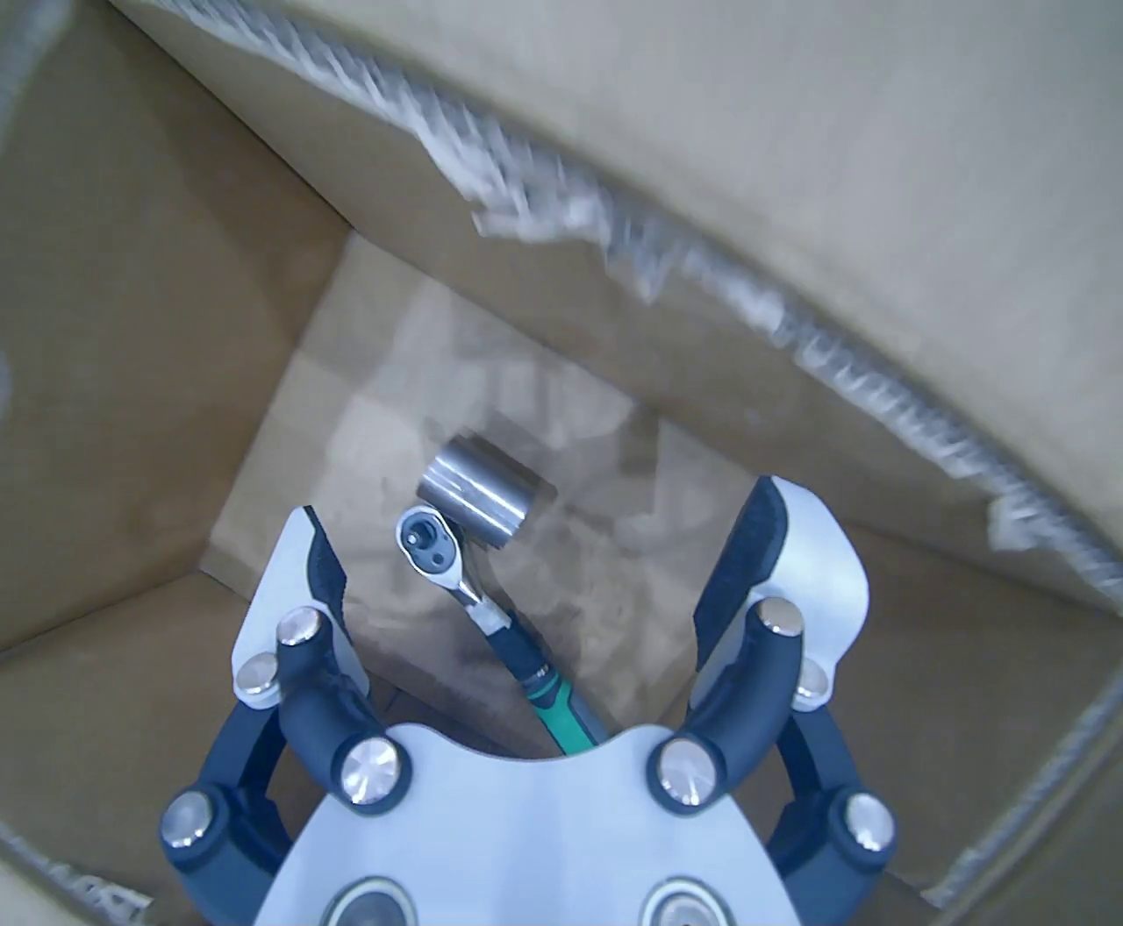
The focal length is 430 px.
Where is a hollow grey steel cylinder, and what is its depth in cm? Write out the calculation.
Location: (474, 483)
Opposite edges: (436, 456), (523, 521)
Size in pixels = √((523 - 436)² + (521 - 456)²) = 109 px
Actual size ≈ 5.2 cm
Distance = focal length · actual size / size in pixels = 430 · 5.2 / 109 = 20.5 cm
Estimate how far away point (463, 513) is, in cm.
20.3
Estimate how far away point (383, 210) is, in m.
0.150
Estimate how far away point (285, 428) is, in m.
0.229
